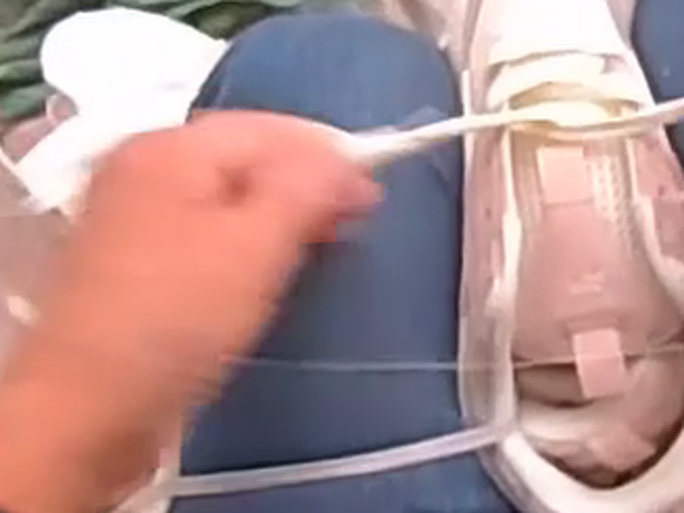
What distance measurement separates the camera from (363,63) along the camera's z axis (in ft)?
1.620

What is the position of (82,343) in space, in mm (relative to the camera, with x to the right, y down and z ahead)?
(-63, 21, 378)

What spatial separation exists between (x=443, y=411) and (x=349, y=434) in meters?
0.032

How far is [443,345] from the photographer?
49.5 centimetres

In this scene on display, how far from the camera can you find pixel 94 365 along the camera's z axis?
1.233 feet

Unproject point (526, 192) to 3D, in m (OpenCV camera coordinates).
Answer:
(0.061, -0.021, 0.479)

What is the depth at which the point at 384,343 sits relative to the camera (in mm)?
486

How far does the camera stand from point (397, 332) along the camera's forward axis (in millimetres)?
489

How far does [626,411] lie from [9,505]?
0.222m

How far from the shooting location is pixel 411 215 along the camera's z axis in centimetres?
49.0

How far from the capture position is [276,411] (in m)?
0.496

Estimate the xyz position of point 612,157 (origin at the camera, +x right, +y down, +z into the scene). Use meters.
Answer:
(0.088, -0.032, 0.474)

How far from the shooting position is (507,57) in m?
0.481

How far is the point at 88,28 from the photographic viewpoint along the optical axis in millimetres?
853
